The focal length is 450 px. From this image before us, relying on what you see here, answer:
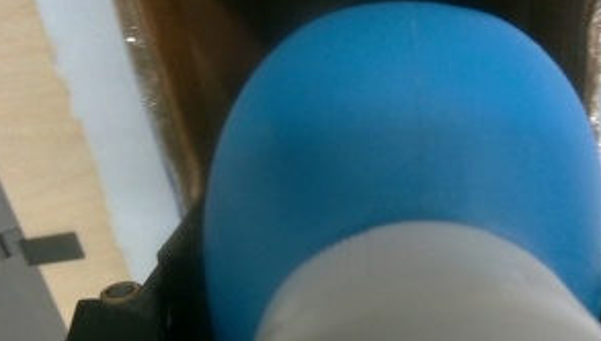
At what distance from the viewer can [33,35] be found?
28.0 centimetres

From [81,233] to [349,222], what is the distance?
293mm

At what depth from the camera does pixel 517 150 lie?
79 millimetres

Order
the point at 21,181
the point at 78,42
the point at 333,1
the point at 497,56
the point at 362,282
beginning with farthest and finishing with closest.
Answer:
1. the point at 21,181
2. the point at 78,42
3. the point at 333,1
4. the point at 497,56
5. the point at 362,282

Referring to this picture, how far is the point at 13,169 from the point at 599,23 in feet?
1.115

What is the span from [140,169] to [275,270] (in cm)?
23.2

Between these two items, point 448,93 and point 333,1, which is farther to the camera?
point 333,1

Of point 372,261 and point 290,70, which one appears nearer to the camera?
point 372,261

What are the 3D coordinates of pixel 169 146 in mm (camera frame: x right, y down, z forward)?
(-29, -5, 100)

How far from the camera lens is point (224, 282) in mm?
90

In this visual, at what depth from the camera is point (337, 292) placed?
6.3cm

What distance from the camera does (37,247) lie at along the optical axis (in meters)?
0.328

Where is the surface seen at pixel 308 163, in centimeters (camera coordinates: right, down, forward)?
(0.2, -0.1, 8.2)

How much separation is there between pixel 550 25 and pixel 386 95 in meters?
0.049

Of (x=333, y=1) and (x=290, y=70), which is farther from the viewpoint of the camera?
(x=333, y=1)

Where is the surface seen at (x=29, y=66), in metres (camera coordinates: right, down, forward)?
(-0.166, -0.063, 0.287)

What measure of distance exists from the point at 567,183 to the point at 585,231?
10mm

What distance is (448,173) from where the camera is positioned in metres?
0.077

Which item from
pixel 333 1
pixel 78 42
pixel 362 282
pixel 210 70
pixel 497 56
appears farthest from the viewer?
pixel 78 42

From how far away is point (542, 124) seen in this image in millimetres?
81

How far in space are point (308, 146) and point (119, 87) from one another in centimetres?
22.8

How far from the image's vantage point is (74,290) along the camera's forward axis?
335 mm

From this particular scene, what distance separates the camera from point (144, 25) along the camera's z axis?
0.323 ft
